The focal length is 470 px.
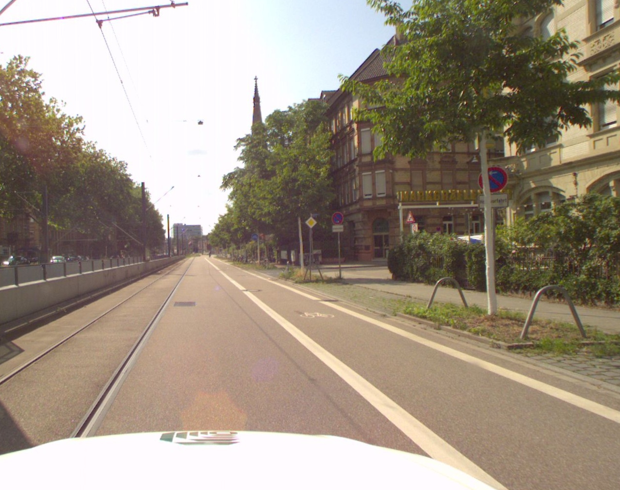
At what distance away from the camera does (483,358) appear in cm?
733

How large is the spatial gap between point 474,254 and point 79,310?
39.1ft

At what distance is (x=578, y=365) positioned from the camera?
6899 mm

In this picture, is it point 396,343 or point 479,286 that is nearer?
point 396,343

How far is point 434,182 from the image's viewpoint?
44480 mm

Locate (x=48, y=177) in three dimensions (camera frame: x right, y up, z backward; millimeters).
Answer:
(-25818, 6714, -42622)

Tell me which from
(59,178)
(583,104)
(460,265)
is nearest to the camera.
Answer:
(583,104)

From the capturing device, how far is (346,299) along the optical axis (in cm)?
1530

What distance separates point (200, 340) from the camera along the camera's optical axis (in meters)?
8.06

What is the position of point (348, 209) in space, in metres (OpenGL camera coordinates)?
(3.16, 3.36, -47.72)

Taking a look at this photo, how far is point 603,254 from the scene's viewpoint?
40.2ft

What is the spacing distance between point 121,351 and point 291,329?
356cm

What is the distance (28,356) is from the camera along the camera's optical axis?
20.7 feet

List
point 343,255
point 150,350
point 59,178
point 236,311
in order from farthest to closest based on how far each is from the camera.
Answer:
point 59,178 > point 343,255 > point 236,311 > point 150,350

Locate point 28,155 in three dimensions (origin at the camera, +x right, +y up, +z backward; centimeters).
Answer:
(-2525, 803, -3825)

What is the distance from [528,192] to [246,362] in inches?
816

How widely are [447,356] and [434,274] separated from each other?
1207cm

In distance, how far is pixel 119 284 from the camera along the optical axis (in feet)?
66.7

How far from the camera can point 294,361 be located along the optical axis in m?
6.76

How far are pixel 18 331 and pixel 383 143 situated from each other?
7649mm

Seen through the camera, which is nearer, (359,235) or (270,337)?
(270,337)

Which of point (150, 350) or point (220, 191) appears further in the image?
point (220, 191)

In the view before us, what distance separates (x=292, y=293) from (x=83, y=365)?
39.6 ft
